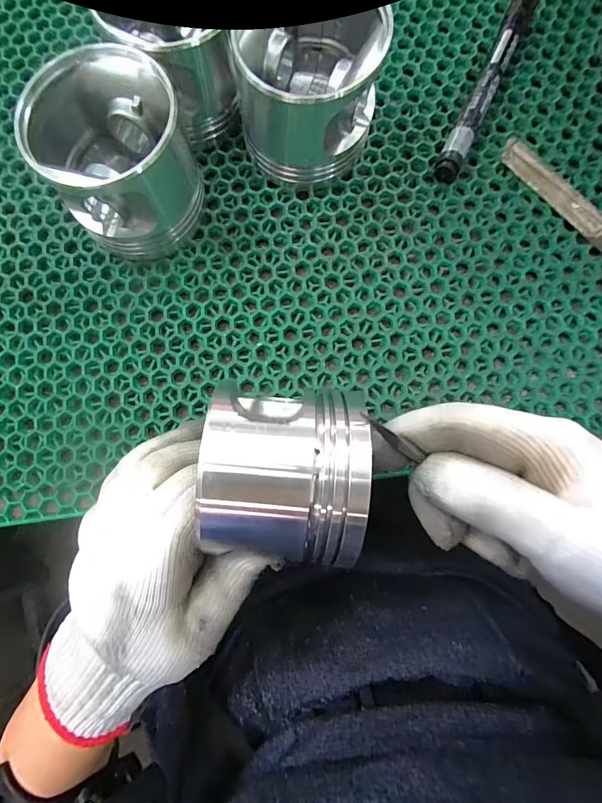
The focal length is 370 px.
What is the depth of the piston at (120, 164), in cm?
21.4
